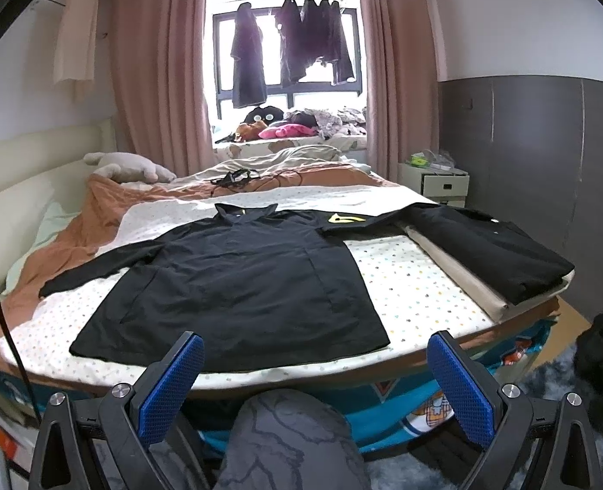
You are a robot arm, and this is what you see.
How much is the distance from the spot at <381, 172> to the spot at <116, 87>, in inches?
87.3 inches
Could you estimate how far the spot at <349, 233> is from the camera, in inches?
28.1 inches
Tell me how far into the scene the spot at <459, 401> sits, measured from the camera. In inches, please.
2.8 inches
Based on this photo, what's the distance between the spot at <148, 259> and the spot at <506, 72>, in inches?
81.6 inches
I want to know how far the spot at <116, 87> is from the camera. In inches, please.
56.5 inches
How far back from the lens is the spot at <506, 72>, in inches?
40.3 inches
